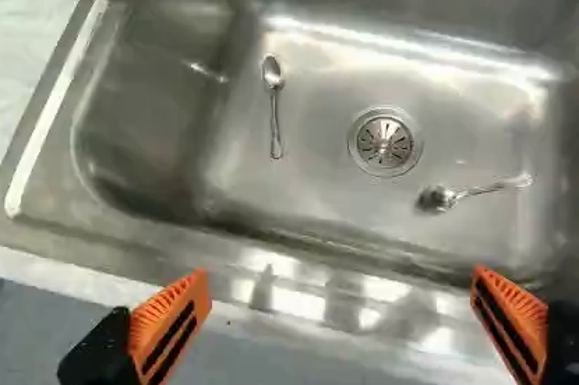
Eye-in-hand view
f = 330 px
**Question:** If the image is split into two equal columns numbered 0 and 1 from the left, which holds the round drain, column 1 or column 0?
**Answer:** column 1

**Question:** After mirroring the image top-to-bottom, is the round drain on the left or right side?
**Answer:** right

